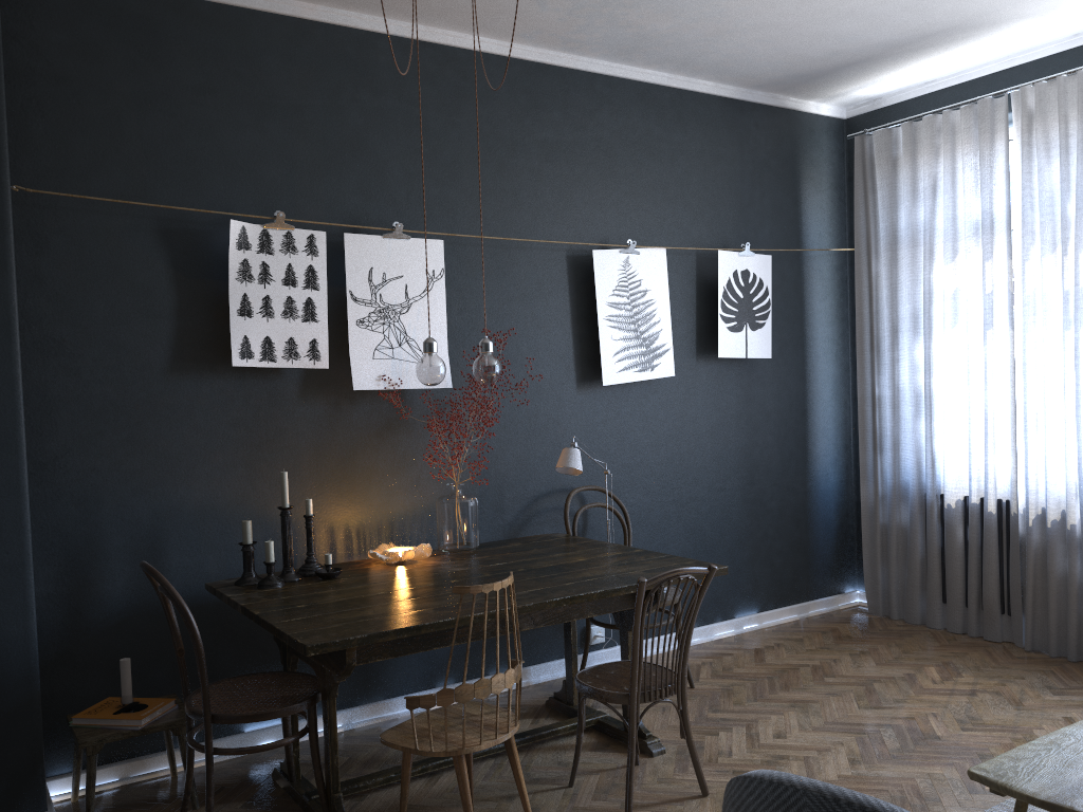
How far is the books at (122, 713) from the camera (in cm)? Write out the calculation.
Edge pixels: (69, 722), (175, 700)
Real size ~ 37.3 cm
Size in the image = sqrt((175 - 69)**2 + (722 - 700)**2) = 108 px
Focal length ~ 940 px
Distance from the camera = focal length * real size / size in the image = 940 * 37.3 / 108 = 324.6 cm
